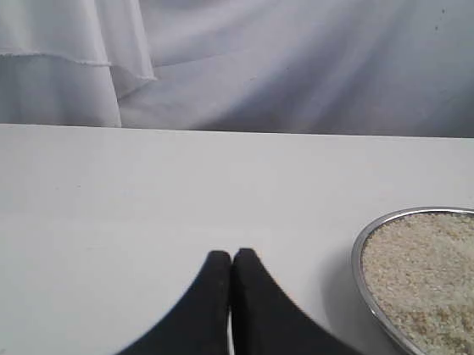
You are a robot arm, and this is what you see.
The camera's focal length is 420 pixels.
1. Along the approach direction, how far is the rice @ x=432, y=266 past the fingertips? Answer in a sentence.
For the fingertips to be even with the rice @ x=432, y=266, the arm must advance 22.9 cm.
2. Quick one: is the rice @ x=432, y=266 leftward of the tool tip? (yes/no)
no
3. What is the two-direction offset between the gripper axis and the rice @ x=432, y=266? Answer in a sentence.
The in-plane displacement from the gripper axis to the rice @ x=432, y=266 amounts to 18.2 cm right and 13.1 cm down.
